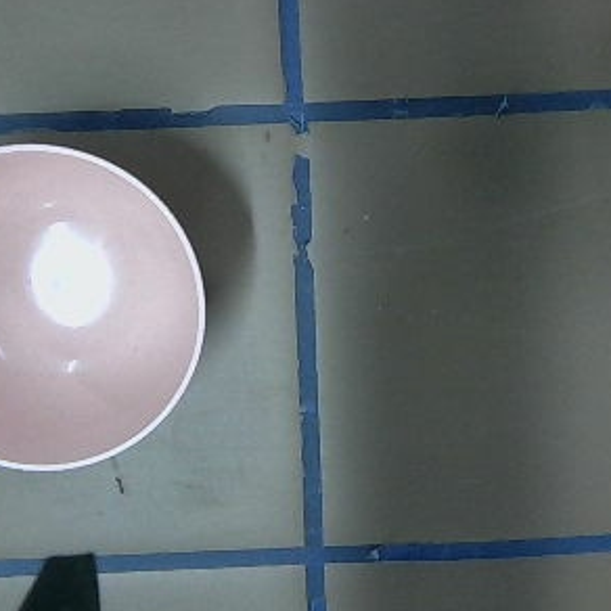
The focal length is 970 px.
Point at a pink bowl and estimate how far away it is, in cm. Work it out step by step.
Pixel: (40, 298)
Edges: (36, 145), (36, 469)
Size in pixels = 469 - 145 = 324 px
Actual size ≈ 14.9 cm
Distance from the camera = focal length × actual size / size in pixels = 970 × 14.9 / 324 = 44.6 cm
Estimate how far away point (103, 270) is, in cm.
48.9
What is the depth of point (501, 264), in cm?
49.7
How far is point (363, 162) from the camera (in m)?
0.489
